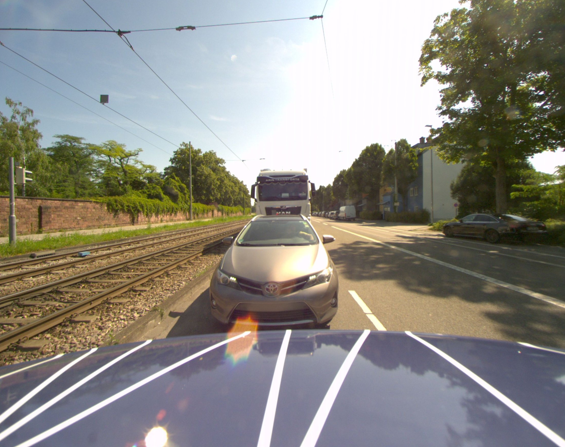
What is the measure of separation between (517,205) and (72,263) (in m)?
26.8

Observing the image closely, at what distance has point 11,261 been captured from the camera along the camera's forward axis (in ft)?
24.6

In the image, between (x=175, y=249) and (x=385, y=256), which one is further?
(x=175, y=249)

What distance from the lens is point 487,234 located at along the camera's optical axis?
36.4 feet

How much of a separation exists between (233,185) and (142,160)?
3525cm

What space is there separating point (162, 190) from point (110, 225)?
11848 mm

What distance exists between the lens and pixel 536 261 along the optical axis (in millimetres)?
7372

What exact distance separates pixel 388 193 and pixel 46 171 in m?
45.8

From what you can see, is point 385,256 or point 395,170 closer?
point 385,256

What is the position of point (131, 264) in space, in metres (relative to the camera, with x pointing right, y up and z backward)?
(-4.50, -1.21, -7.11)

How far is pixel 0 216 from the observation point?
475 inches

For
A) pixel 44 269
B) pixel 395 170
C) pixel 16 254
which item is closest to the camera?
pixel 44 269

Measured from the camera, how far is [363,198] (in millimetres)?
47451

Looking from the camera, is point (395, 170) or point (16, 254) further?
point (395, 170)

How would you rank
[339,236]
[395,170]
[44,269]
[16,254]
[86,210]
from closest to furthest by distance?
[44,269] < [16,254] < [339,236] < [86,210] < [395,170]

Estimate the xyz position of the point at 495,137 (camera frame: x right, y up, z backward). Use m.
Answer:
(11.86, 4.77, -12.37)

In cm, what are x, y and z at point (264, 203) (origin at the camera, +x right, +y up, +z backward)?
(-77, 87, -1012)

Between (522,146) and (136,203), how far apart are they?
2849cm

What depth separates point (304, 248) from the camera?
4.69m

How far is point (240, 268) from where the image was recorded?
10.4 feet

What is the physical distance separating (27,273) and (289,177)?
898 centimetres

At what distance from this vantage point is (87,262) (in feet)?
24.3

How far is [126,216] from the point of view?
68.6 feet
